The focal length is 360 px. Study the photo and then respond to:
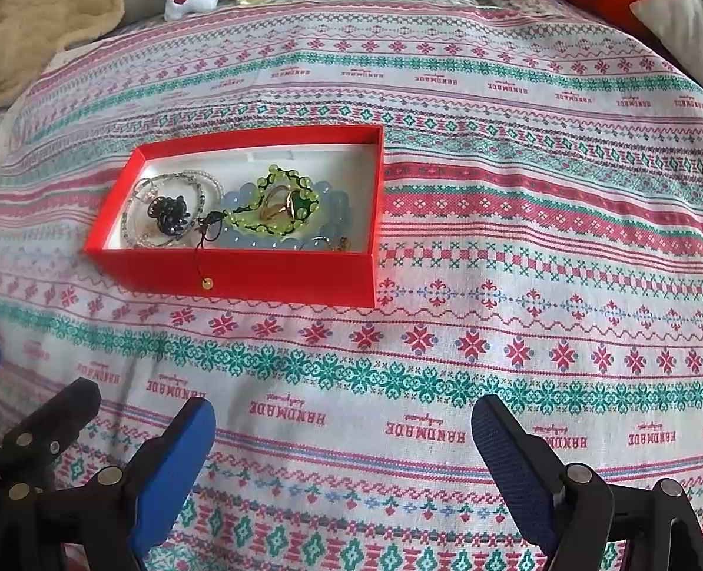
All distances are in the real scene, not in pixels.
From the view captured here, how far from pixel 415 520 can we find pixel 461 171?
0.727 feet

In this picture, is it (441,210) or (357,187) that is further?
(441,210)

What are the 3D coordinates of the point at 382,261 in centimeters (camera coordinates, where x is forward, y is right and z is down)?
(22.3, 1.9, -1.5)

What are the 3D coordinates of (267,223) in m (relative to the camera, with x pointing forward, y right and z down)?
(0.189, -0.045, -0.033)

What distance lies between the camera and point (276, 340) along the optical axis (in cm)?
19.7

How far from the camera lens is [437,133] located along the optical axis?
0.27 metres

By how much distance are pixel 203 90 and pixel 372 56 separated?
185 mm

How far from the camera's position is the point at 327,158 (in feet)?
0.70

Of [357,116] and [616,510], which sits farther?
[357,116]

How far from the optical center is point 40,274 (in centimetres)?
22.6

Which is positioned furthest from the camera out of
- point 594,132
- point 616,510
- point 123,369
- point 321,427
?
point 594,132

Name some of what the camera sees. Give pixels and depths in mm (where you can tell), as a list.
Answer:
- bedspread (520, 218): 219 mm
- pale blue bead bracelet (255, 242)
- green bead bracelet (284, 201)
- red jewelry box (249, 271): 184 mm

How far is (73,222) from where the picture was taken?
0.25m

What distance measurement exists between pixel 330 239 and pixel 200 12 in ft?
1.96

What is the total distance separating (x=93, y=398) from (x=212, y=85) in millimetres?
348

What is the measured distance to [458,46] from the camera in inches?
12.19

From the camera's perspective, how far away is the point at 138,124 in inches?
11.92

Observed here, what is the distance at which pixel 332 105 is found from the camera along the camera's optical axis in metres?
0.29
